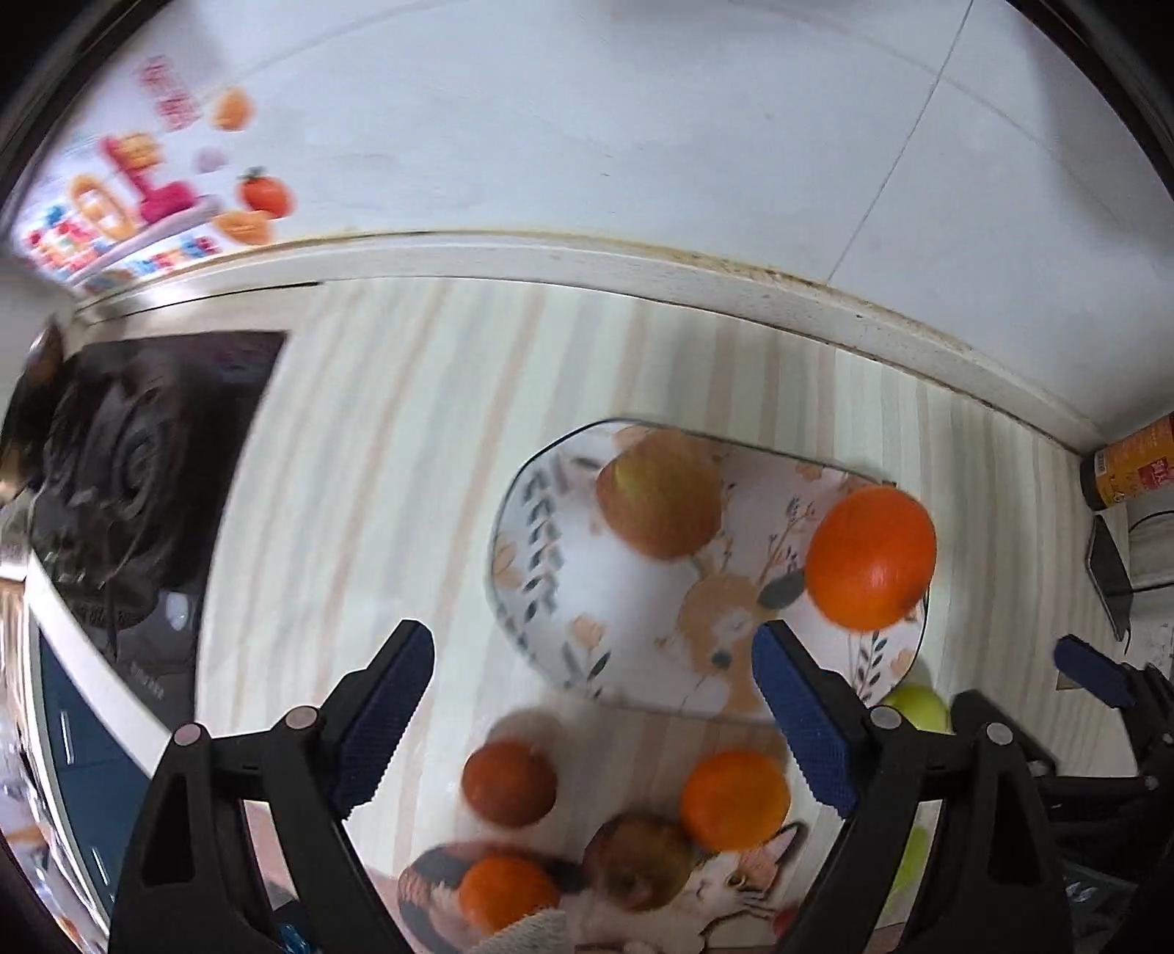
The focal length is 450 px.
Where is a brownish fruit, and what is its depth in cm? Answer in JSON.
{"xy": [658, 494], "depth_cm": 21.4}
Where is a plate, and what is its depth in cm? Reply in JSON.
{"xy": [621, 627], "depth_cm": 25.7}
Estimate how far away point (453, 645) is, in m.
0.27
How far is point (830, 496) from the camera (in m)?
0.26
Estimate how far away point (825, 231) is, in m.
0.22
